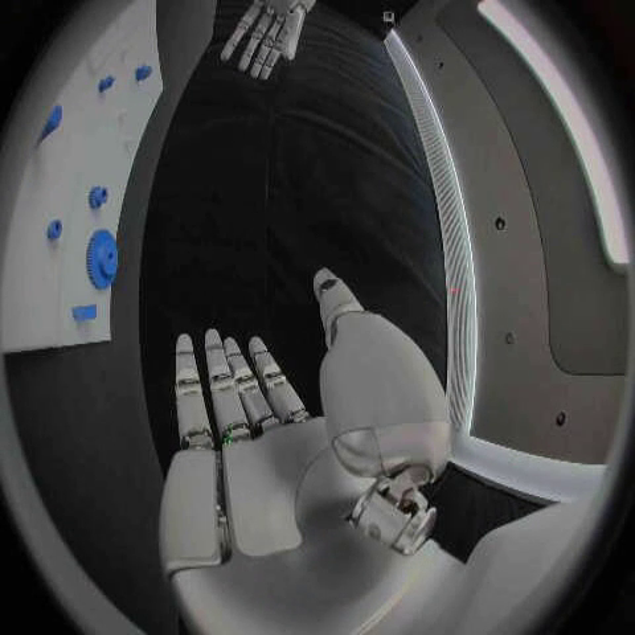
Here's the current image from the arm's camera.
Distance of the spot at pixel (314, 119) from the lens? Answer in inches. about 25.0 in
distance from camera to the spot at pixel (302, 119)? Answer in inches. about 24.2 in
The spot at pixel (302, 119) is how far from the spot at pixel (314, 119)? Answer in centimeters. about 6.3 cm
